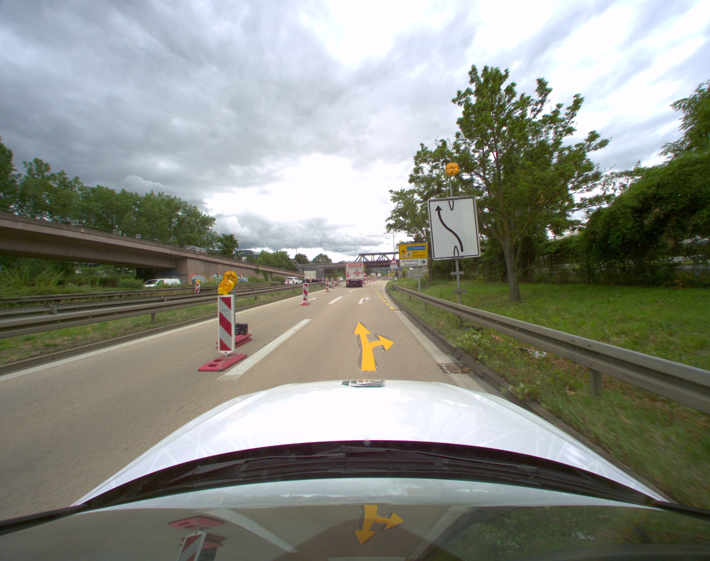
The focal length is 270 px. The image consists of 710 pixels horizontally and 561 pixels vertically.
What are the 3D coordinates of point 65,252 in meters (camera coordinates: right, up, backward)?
(-31.31, 2.78, -28.28)

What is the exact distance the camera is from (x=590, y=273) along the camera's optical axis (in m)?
12.8

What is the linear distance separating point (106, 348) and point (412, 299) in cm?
1241

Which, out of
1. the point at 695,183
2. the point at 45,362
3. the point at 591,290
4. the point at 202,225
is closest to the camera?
the point at 45,362

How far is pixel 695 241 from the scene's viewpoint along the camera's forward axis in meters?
8.78

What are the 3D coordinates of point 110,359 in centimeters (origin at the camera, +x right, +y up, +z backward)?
(-499, -160, -532)

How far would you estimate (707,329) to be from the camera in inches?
185

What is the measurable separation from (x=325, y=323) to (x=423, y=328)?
3.39 m

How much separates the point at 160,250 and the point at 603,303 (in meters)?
45.3

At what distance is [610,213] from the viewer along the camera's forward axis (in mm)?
9715

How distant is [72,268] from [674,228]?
65.7 metres

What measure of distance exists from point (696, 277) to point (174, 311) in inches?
750

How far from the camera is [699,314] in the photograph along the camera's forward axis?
5329mm

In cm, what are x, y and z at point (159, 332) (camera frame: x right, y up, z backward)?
(-603, -157, -798)

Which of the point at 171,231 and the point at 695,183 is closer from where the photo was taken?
the point at 695,183

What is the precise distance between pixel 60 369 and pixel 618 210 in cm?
1581

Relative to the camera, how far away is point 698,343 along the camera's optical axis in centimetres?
444

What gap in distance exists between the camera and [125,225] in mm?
45880

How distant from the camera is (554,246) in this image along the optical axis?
48.1 feet

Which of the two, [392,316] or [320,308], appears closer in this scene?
[392,316]

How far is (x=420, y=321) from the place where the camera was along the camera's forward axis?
28.5 feet

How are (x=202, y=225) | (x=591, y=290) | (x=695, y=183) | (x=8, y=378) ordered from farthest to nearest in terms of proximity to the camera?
(x=202, y=225) > (x=591, y=290) > (x=695, y=183) > (x=8, y=378)
